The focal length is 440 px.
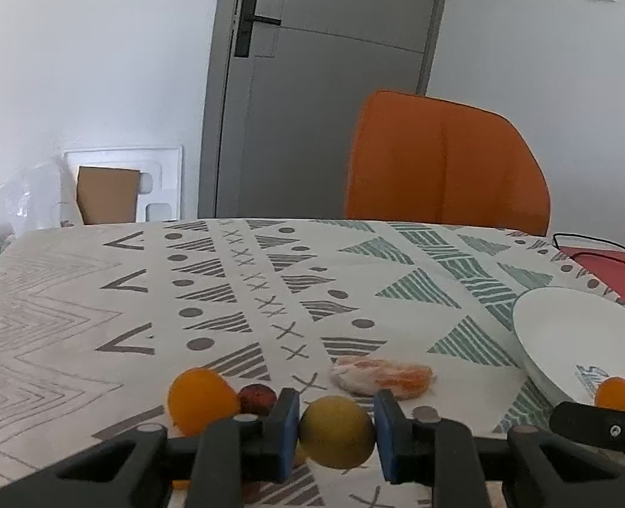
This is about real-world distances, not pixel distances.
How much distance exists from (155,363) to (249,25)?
1482 millimetres

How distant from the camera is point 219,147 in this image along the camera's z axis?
161.3 centimetres

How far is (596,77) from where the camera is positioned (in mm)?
927

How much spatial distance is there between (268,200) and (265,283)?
139.3 cm

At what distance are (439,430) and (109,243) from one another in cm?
40.3

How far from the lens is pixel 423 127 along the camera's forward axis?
0.811 m

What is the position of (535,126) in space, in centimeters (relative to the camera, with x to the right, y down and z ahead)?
(66.1, -40.0, 117.5)

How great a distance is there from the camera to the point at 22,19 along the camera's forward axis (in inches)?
46.05

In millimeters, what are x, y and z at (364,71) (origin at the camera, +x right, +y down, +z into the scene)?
(194, -725, 1633)

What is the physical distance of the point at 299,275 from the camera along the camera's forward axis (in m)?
0.398

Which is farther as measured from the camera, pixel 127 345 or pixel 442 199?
pixel 442 199

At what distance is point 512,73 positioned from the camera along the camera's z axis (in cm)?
124.9

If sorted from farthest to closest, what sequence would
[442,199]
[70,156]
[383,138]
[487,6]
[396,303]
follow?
[70,156], [487,6], [442,199], [383,138], [396,303]

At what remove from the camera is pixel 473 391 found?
0.284 meters

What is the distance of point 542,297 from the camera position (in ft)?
1.174

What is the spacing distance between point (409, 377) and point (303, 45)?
152.9 cm

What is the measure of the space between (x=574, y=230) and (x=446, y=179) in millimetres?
487

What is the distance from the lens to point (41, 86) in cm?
130.9

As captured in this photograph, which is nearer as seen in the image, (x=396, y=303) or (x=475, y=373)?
(x=475, y=373)

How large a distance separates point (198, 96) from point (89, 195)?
0.540 meters

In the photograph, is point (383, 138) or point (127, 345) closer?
point (127, 345)

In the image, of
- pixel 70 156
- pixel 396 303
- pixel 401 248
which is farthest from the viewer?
pixel 70 156

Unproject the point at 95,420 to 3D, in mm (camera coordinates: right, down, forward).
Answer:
(-125, 91, 216)
